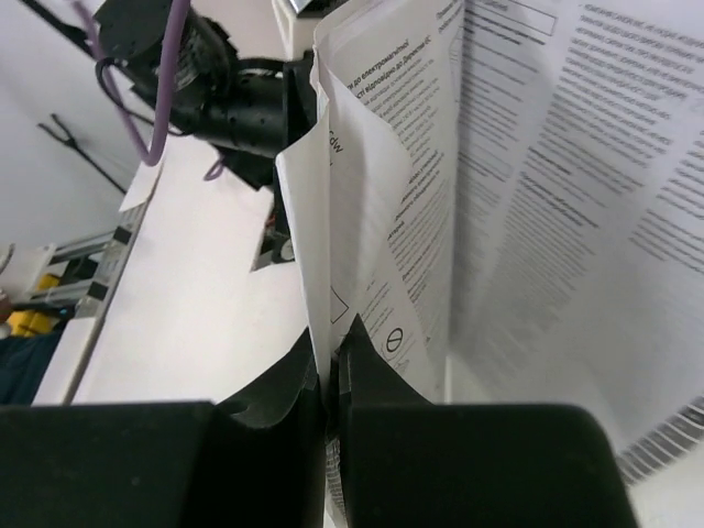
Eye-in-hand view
Can you see whether the spot at pixel <255, 201> or the spot at pixel <124, 151> is farther from the camera? Between the spot at pixel <124, 151> and the spot at pixel <255, 201>, the one that lies farther from the camera is the spot at pixel <124, 151>.
In this image, is the spot at pixel <261, 21> over 40 cm away from the camera? Reply YES or NO. YES
Which is farther from the spot the photo was taken from, the spot at pixel <311, 300> or the spot at pixel <121, 336>? Between the spot at pixel <311, 300> and the spot at pixel <121, 336>, the greater distance from the camera belongs to the spot at pixel <121, 336>.
What's the distance to the spot at pixel <173, 265> from the camera position? Measure in cm. The camera is separated from the spot at pixel <173, 265> by 67.8 cm.
Depth of the spot at pixel <309, 403> from the viewer? Measure in cm. The camera depth at the spot at pixel <309, 403> is 7.8 cm.
